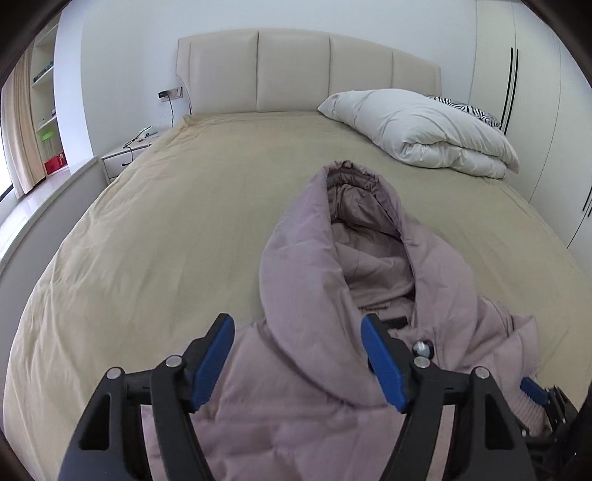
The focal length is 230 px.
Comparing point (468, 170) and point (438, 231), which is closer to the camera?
point (438, 231)

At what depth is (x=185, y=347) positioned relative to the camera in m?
0.20

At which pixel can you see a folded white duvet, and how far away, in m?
(417, 130), 0.559 m

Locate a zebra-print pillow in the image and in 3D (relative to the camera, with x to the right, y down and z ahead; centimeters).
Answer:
(461, 105), at (85.6, -77.4, 74.4)

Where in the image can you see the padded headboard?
(296, 70)

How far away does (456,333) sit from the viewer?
0.588ft

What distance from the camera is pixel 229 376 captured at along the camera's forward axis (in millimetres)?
157

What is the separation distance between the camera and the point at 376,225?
1.057 ft

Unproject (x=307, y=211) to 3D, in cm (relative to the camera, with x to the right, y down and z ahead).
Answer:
(1.2, -5.0, 26.2)

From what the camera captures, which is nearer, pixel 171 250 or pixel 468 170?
pixel 171 250

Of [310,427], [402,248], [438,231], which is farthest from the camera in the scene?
[438,231]

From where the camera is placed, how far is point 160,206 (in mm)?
390

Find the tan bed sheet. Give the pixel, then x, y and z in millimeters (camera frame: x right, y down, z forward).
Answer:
[166,222], at (-234, -58, 355)

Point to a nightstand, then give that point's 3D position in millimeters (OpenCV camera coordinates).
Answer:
[122,155], at (-1080, -611, 987)

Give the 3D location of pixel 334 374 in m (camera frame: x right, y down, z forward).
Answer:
(0.029, 0.094, 0.157)

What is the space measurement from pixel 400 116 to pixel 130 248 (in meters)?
0.82

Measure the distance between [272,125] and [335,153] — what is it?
1.481 feet

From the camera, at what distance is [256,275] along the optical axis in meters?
0.28

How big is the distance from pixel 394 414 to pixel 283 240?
0.673 feet

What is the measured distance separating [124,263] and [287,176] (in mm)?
384

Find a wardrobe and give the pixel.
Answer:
(537,93)

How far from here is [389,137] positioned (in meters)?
0.65

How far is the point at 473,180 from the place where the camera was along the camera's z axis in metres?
0.63
